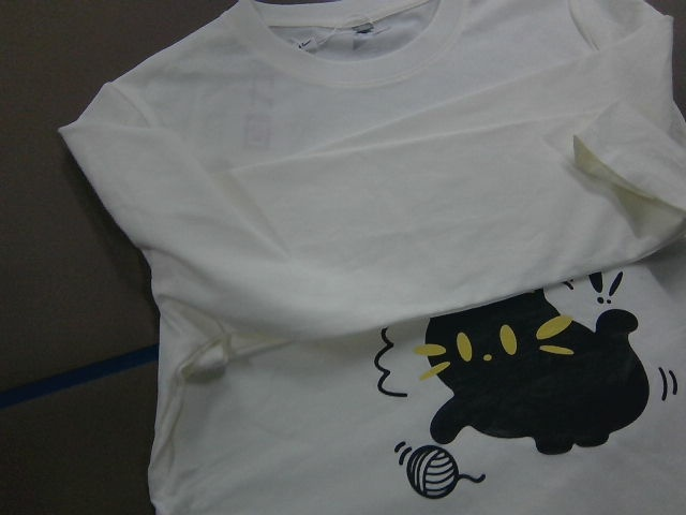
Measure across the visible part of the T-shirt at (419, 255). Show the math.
Physical span ≈ 34.6 cm
Edge pixels: (147, 257), (647, 255)
Span in pixels = √((647 − 147)² + (257 − 255)²) = 500 px
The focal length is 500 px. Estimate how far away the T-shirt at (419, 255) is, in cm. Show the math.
Distance from the camera = focal length × physical span ÷ span in pixels = 500 × 34.6 ÷ 500 = 34.6 cm
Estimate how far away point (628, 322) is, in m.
0.34
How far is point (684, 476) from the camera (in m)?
0.31
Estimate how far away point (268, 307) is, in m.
0.32
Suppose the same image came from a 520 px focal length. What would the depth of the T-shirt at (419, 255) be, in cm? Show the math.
Distance from the camera = focal length × physical span ÷ span in pixels = 520 × 34.6 ÷ 500 = 36.0 cm
